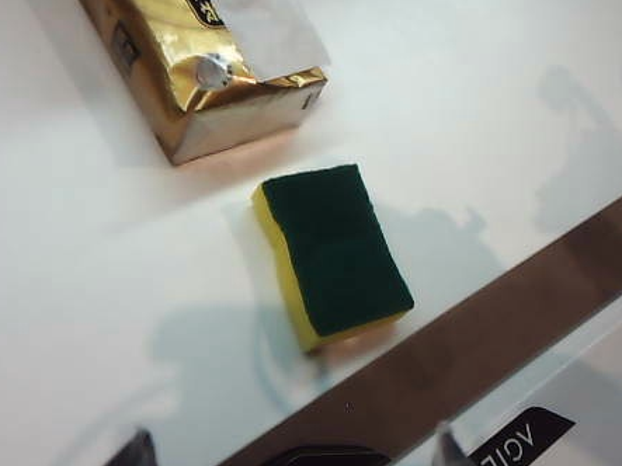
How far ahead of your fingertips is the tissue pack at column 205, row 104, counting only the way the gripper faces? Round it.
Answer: 28 centimetres or so.
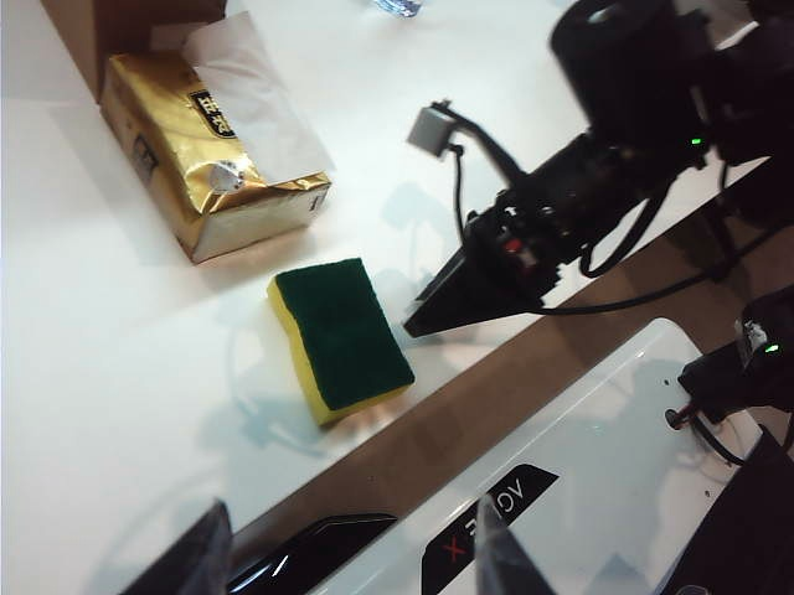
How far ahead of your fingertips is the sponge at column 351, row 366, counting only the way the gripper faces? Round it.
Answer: 24 centimetres or so.
